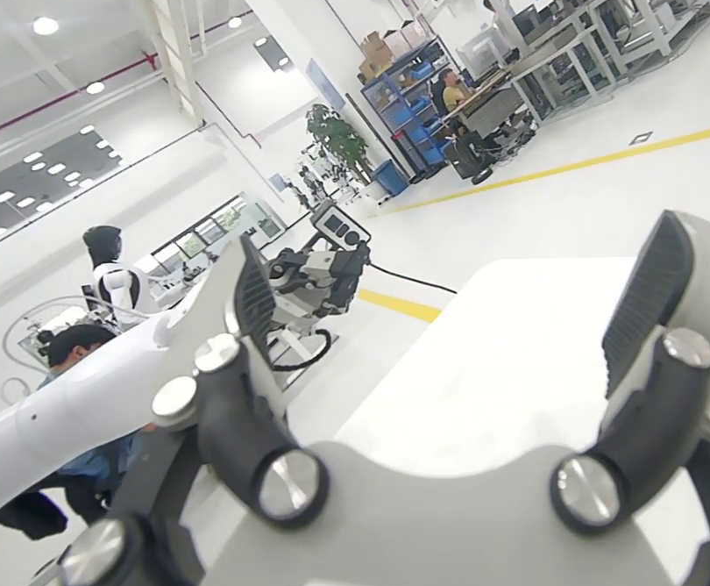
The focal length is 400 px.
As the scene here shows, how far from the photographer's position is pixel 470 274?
2.398m

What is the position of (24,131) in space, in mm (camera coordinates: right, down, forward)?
(-4503, -2375, 6275)

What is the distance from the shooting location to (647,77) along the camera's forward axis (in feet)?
8.698

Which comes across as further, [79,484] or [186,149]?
[186,149]

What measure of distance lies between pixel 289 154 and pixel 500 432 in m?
7.163

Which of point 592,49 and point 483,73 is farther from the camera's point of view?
point 483,73

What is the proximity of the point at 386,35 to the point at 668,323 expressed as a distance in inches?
232.71

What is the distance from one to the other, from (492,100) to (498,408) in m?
4.253

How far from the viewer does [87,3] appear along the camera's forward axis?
528.4 centimetres

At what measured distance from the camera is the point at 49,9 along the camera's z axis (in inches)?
200.93

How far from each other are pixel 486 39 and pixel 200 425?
15.961ft

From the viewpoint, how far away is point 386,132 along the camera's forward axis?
528.5 cm

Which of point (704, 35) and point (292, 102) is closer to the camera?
point (704, 35)

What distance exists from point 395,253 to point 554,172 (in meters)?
1.675

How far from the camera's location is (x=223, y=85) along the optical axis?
6.551m

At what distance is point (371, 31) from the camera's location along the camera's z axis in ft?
16.156

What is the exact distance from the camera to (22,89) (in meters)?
5.830

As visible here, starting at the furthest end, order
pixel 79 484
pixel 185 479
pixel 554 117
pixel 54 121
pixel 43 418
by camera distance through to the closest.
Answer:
1. pixel 54 121
2. pixel 554 117
3. pixel 79 484
4. pixel 43 418
5. pixel 185 479

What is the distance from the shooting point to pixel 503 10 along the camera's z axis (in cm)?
347.8

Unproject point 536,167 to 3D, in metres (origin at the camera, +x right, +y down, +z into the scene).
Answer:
(1.529, -1.052, 2.938)

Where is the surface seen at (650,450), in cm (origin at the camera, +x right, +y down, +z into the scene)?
(4.6, 2.5, 5.9)

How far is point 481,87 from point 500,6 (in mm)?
908

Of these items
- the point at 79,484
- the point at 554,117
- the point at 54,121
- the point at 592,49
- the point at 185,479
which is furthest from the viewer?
the point at 54,121
